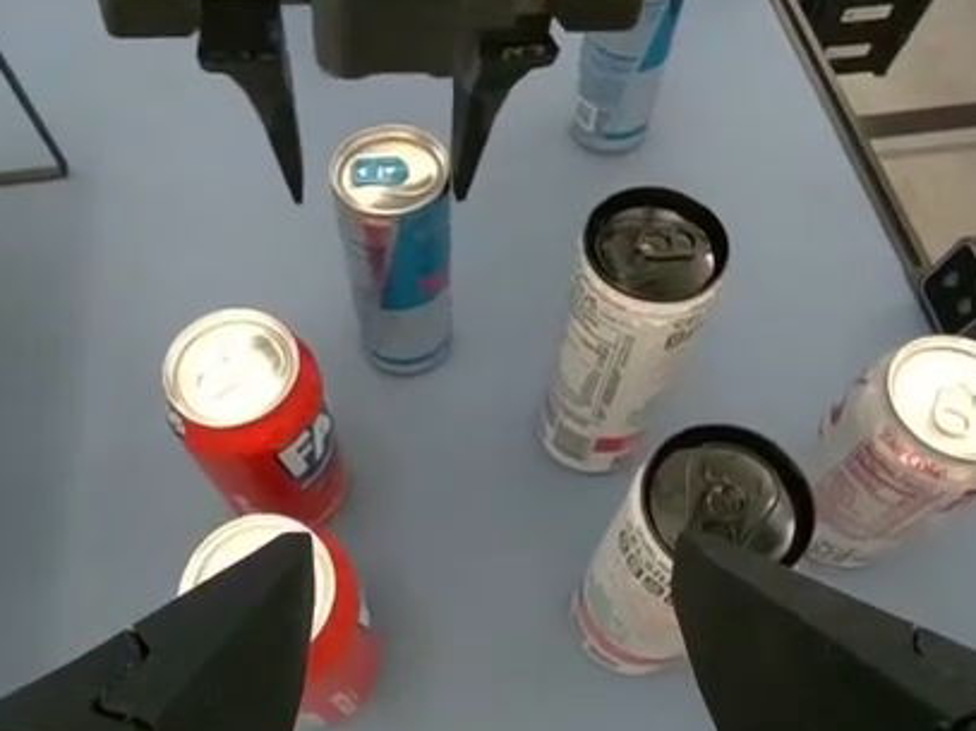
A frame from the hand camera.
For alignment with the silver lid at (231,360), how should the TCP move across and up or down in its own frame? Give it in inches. Left: 3.4 inches / down: 0.9 inches
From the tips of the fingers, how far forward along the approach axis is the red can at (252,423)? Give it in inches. 7.2 inches
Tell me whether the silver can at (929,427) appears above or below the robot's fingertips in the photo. Above
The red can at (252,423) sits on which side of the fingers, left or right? Left
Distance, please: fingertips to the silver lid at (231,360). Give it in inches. 8.6 inches
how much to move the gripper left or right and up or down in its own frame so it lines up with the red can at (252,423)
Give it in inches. Left: 3.0 inches / down: 1.7 inches
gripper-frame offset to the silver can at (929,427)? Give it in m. Right: 0.177 meters / down: 0.042 meters / forward: 0.173 meters
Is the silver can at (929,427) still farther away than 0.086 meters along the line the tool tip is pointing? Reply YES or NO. YES
